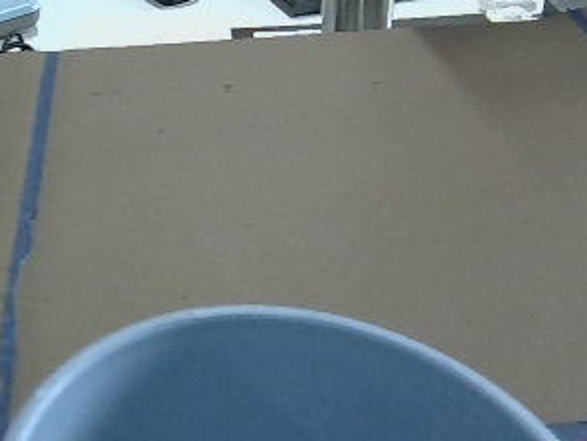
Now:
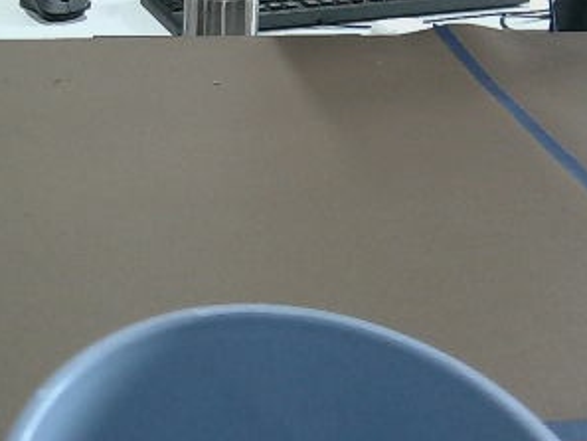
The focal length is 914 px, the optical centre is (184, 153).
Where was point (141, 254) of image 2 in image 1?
[358, 259]
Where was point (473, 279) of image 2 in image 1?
out of view
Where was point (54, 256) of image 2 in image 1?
[282, 264]
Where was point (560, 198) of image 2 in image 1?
out of view
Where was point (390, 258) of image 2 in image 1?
[582, 255]
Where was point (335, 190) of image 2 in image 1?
[514, 189]
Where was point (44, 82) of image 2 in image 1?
[215, 87]
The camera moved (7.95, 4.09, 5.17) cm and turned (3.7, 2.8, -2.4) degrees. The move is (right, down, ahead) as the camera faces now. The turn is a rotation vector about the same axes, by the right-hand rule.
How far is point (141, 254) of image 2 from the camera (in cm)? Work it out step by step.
Same point in image 1: (358, 259)
Lens distortion: small
With the camera's turn undone = (358, 259) rotated by (-3.7, -2.8, 2.4) degrees = (308, 325)
Parallax in x = 308 − 141 = 167 px
Pixels from centre = 308 − 184 = 124 px
Depth = (focal length × move right − pixels from centre × move ahead) / parallax = (914 × 7.95 − 124 × 5.17) / 167 = (7266.3 − 641.08) / 167 = 6625.22 / 167 = 39.7 cm
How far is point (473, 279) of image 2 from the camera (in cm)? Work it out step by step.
Same point in image 1: out of view, so can't triangulate
Estimated depth ≈ 38.4 cm
